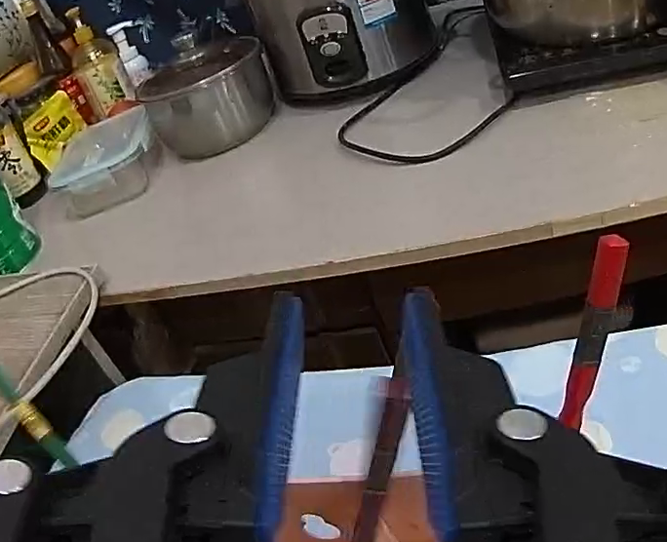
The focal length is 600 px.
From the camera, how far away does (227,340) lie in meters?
0.785

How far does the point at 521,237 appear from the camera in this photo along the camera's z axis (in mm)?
484

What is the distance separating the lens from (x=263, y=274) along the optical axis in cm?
55.3

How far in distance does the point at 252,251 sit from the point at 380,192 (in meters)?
0.139

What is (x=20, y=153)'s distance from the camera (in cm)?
84.8

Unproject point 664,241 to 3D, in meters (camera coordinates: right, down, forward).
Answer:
(0.355, -0.020, 0.583)

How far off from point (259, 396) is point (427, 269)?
52.1 centimetres

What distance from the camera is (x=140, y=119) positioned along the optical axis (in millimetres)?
807

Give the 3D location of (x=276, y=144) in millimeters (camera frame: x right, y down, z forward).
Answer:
(-73, -160, 759)

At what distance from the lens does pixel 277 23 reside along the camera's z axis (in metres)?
0.722

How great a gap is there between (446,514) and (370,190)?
541 millimetres

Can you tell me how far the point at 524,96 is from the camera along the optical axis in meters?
0.641

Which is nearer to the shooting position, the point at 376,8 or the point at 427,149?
the point at 427,149

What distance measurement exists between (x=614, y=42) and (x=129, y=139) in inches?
24.28

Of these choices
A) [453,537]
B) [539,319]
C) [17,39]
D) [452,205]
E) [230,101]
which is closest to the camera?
[453,537]

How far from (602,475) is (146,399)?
1.662 ft

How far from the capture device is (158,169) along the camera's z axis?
818 millimetres

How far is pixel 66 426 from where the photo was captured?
0.583 metres

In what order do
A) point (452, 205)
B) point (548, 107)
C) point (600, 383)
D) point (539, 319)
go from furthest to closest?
point (539, 319) > point (548, 107) > point (452, 205) > point (600, 383)

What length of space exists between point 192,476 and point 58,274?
608mm

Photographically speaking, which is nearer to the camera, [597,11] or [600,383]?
[600,383]

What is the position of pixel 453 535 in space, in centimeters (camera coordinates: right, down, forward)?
(1.4, 3.3, 6.9)

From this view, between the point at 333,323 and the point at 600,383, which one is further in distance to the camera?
the point at 333,323
